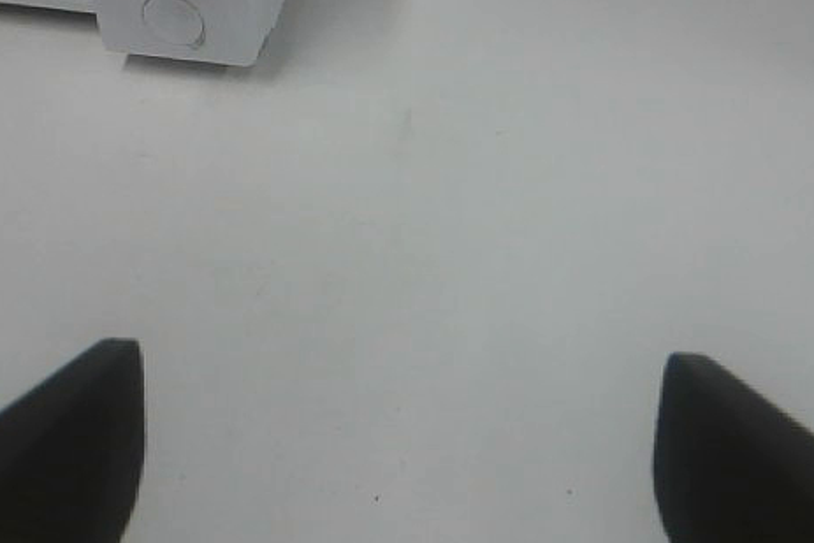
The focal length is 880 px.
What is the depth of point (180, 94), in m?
0.525
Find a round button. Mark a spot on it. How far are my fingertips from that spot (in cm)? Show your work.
Where the fingertips would meet: at (413, 407), depth: about 12.0 cm
Round button: at (174, 21), depth: about 50.8 cm
Ahead = object depth - fingertip depth = 50.8 - 12.0 = 38.8 cm
Right of the fingertips: about -13.7 cm
Down from the fingertips: about -12.2 cm
Total distance = sqrt(ahead^2 + right^2 + down^2) = sqrt(38.8^2 + (-13.7)^2 + (-12.2)^2) = 42.9 cm
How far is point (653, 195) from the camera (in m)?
0.483
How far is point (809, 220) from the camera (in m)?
0.477
